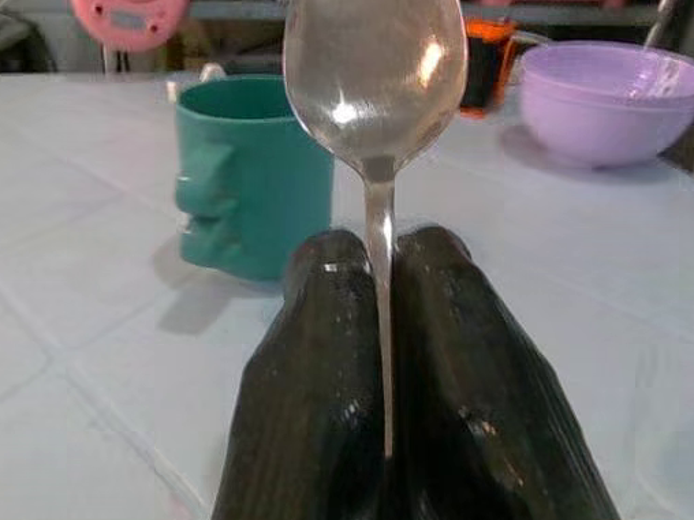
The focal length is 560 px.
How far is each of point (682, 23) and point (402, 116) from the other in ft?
2.551

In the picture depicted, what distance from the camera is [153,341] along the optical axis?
249 mm

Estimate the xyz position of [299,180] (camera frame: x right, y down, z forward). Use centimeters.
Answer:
(-2.2, -3.6, 25.2)

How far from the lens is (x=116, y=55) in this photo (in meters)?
0.678

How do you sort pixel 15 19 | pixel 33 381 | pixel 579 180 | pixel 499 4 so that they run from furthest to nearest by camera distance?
pixel 15 19, pixel 499 4, pixel 579 180, pixel 33 381

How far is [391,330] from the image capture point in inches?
3.17

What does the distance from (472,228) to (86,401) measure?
0.243 metres

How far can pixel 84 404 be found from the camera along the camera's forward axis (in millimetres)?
216

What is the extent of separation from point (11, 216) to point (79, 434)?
0.205 meters

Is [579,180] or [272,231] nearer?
[272,231]

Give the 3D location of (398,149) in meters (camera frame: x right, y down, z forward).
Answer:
(0.011, -0.023, 0.116)

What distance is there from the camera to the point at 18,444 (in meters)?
0.199

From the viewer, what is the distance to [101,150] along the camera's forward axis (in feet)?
1.468

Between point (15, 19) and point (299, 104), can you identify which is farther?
point (15, 19)

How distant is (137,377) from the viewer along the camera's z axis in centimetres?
23.0

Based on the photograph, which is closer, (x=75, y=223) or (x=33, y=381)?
(x=33, y=381)

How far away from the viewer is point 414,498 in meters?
0.070

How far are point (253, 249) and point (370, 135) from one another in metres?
0.158

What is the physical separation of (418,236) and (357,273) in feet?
0.050

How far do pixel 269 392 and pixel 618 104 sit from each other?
1.354ft

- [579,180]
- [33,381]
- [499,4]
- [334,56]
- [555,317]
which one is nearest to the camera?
[334,56]

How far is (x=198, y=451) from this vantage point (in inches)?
7.91

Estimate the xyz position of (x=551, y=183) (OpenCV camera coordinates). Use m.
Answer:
(0.155, -0.059, 0.424)
